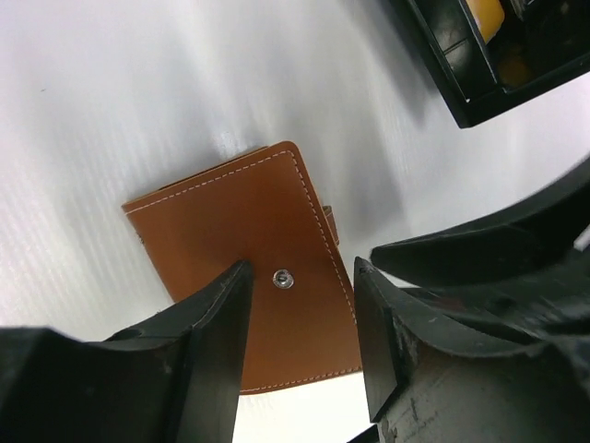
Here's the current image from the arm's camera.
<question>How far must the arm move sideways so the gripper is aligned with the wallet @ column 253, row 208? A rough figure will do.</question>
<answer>2 centimetres left</answer>
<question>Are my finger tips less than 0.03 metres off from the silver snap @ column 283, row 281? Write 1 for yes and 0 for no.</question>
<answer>1</answer>
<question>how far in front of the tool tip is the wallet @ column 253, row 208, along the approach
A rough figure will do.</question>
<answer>2 centimetres</answer>
